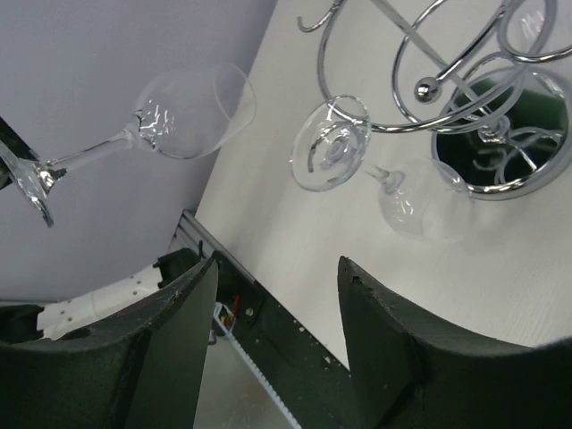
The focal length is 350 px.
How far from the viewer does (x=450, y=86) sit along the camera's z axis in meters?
0.440

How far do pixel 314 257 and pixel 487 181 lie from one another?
270 mm

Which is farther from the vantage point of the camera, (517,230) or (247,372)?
(247,372)

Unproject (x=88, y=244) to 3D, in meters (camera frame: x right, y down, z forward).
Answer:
(-0.458, 0.063, 0.809)

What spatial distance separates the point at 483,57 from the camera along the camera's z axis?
1.363 feet

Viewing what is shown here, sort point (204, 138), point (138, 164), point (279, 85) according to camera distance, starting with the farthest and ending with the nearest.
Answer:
point (138, 164) → point (279, 85) → point (204, 138)

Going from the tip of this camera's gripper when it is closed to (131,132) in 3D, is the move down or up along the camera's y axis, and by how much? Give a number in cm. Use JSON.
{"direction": "up", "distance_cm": 8.8}

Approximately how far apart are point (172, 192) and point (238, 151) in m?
0.219

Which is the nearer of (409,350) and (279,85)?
(409,350)

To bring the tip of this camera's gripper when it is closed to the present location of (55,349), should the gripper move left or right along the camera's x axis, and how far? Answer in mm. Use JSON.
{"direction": "left", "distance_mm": 32}

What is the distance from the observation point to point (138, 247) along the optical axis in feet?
2.888

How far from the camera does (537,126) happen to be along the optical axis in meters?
0.350

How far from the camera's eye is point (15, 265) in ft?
2.420

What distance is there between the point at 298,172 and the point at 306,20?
559 millimetres

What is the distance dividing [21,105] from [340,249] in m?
0.639

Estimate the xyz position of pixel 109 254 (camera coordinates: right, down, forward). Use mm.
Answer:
(-429, 89, 846)

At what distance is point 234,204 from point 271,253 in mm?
170

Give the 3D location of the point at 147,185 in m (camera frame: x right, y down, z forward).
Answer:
(-0.330, -0.076, 0.834)

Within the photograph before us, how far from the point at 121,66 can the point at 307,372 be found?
68.0 centimetres

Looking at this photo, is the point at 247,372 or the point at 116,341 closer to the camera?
the point at 116,341

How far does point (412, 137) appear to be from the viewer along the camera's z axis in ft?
1.534

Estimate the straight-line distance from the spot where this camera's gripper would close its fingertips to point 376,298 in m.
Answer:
0.059

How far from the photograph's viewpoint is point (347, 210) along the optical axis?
52.5 centimetres

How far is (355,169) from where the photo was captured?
0.221 metres

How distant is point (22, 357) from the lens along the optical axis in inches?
1.62

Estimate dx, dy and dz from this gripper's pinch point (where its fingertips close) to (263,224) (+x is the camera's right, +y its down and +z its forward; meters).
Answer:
(-0.039, -0.006, 0.515)

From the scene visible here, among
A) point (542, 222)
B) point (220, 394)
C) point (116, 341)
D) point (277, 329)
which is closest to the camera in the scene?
point (116, 341)
